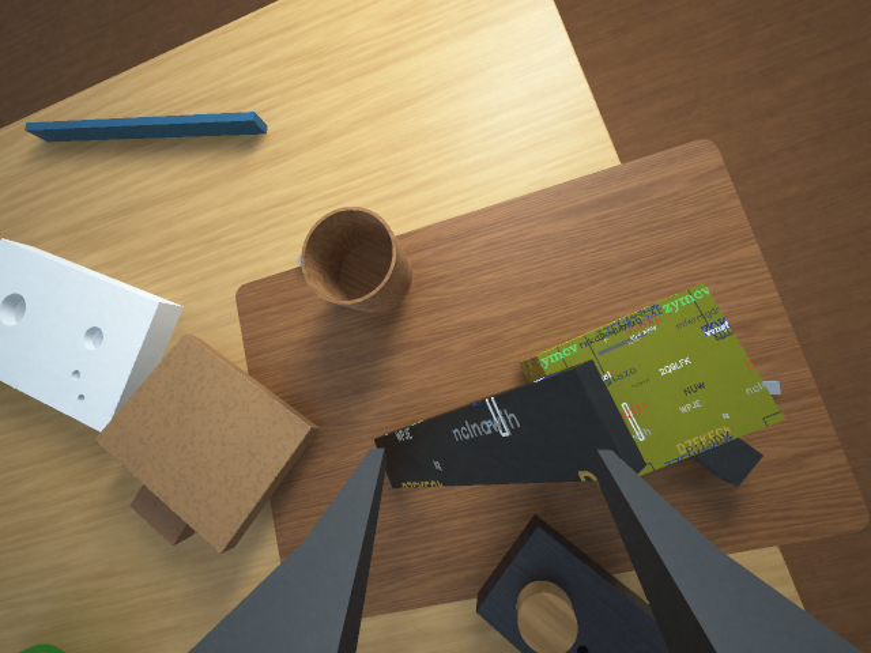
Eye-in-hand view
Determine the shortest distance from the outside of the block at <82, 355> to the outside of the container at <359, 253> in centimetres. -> 15.9 centimetres.
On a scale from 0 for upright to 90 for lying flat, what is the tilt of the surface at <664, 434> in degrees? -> 90 deg.
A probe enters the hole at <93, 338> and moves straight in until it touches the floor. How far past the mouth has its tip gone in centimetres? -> 0.8 centimetres.
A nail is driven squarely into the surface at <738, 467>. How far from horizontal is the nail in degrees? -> 90 deg.
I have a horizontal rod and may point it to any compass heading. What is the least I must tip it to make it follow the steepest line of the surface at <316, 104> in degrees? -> 0 deg.
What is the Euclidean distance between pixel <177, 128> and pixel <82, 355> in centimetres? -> 23.1 centimetres.
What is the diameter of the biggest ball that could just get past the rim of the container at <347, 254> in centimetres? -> 6.6 centimetres.
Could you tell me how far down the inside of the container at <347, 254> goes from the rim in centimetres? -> 5.5 centimetres.
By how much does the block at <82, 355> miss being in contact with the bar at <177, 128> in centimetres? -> 11.8 centimetres.
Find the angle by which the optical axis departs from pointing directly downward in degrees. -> 12 deg.
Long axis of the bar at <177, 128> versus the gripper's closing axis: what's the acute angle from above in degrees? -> 4 deg.
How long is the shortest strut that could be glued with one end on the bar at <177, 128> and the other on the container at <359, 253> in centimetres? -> 15.3 centimetres.
